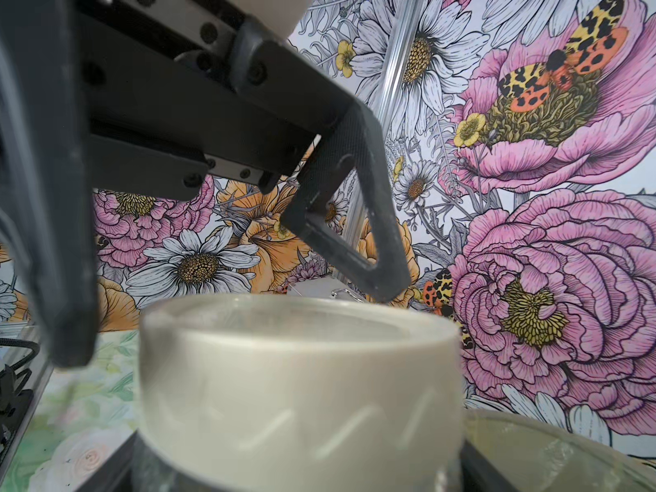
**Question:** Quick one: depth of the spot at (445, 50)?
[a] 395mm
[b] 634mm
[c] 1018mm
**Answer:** [b] 634mm

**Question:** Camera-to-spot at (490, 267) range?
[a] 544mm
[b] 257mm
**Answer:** [a] 544mm

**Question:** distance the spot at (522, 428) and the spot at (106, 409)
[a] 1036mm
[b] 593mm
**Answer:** [b] 593mm

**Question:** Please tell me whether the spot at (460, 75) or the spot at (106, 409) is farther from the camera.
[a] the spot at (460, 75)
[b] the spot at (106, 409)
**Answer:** [a] the spot at (460, 75)

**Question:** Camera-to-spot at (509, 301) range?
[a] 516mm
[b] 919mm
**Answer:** [a] 516mm

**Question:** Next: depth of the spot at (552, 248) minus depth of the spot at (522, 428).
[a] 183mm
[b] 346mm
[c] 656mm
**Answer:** [a] 183mm

